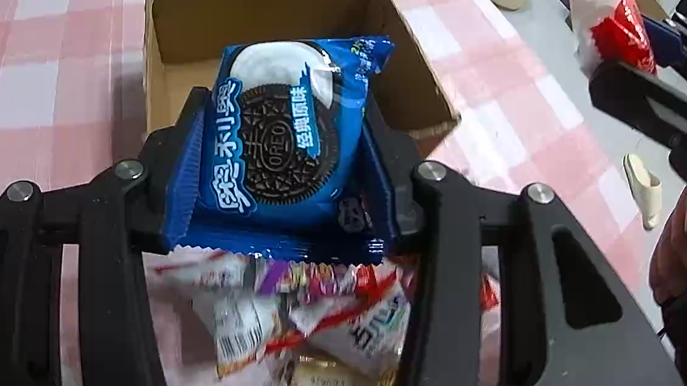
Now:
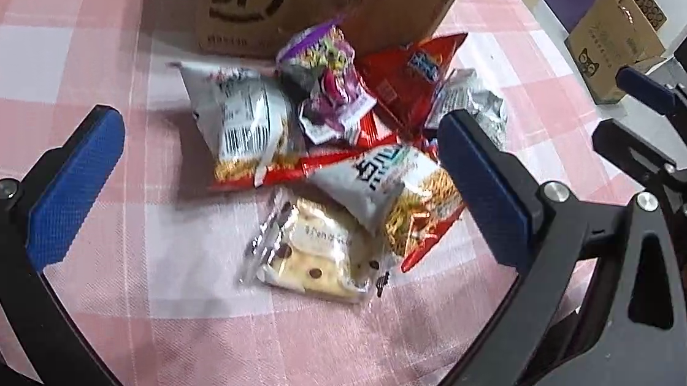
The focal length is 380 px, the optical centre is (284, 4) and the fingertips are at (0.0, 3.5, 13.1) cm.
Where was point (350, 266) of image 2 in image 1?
out of view
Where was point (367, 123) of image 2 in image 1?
[364, 270]
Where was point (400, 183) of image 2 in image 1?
[394, 352]
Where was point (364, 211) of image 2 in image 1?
[364, 366]
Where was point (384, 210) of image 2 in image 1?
[381, 368]
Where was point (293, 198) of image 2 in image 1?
[296, 356]
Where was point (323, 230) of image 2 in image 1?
[328, 377]
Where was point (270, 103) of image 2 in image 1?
[257, 306]
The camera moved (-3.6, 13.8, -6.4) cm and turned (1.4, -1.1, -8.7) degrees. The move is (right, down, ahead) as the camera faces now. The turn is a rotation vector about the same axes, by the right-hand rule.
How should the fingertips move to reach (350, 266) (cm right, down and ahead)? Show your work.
In image 1: out of view, so can't triangulate
Estimated depth ≈ 22.6 cm
Right of the camera ≈ 4.9 cm
Down from the camera ≈ 19.2 cm
From the fingertips = (right, down, depth) − fingertips = (4.9, 19.2, 22.6) − (0.0, 3.5, 13.1) = (4.9, 15.7, 9.5) cm
Is that point where the fingertips would close? no
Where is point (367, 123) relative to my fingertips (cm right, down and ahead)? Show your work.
In image 1: (364, 270)
Lens distortion: too large to triangulate
Estimated depth ≈ 30.7 cm
Right of the camera ≈ 7.1 cm
Down from the camera ≈ 10.2 cm
From the fingertips = (right, down, depth) − fingertips = (7.1, 10.2, 30.7) − (0.0, 3.5, 13.1) = (7.1, 6.7, 17.6) cm
Is that point where the fingertips would close? no
